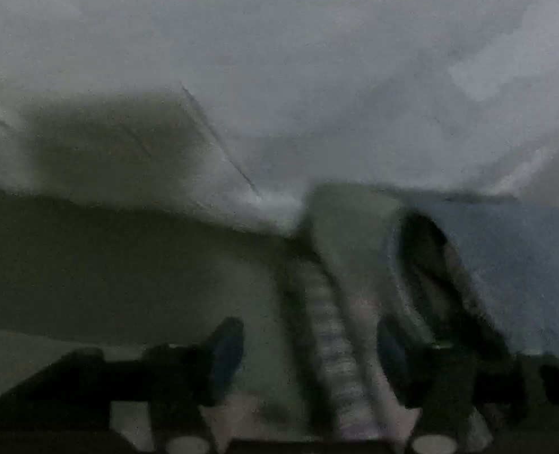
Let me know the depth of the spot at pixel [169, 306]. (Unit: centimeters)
21.8 cm.

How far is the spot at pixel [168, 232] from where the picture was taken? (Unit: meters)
0.251 m.

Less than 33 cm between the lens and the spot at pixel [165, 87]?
Yes.

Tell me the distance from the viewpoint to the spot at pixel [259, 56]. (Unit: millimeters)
194 mm.

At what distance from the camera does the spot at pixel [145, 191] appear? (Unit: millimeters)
236 mm.

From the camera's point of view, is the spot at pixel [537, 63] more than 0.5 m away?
No.

